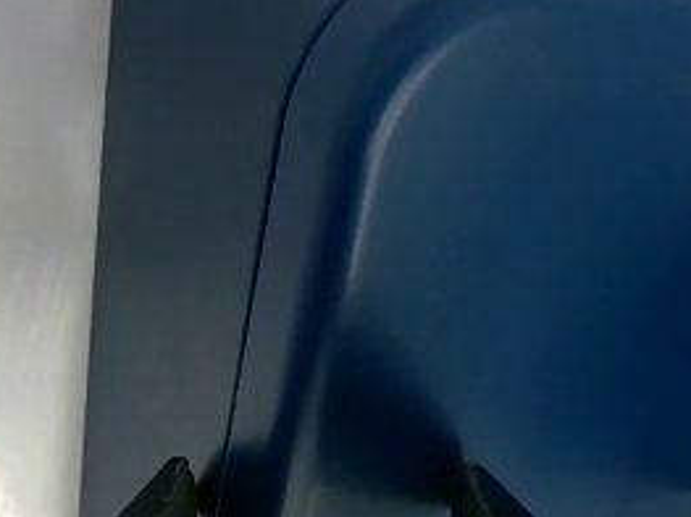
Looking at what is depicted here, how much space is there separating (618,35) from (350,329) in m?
0.046

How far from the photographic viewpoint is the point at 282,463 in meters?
0.127

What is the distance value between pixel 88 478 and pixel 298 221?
9.1 centimetres

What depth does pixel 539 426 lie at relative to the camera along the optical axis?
150 mm

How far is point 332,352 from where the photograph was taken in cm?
12.0

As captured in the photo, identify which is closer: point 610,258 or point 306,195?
point 306,195

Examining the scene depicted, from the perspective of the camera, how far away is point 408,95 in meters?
0.109

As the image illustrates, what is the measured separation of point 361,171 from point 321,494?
44mm

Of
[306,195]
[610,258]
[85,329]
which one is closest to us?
[306,195]

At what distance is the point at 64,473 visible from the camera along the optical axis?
18.8cm

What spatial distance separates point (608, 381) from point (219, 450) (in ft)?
0.195

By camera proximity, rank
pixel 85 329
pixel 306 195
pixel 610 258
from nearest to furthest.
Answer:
pixel 306 195
pixel 610 258
pixel 85 329

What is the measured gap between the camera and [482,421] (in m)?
0.142

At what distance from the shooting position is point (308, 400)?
123 mm

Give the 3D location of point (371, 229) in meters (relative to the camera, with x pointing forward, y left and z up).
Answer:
(0.115, -0.003, 0.003)

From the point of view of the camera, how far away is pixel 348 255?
11.5cm

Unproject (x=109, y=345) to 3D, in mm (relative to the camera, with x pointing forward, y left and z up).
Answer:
(167, 38, -14)

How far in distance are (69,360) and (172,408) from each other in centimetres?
3.5

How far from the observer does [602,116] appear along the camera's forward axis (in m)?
0.126

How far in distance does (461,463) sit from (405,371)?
2.2cm

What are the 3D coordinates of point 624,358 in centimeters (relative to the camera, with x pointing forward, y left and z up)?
(15.3, -4.2, -1.5)
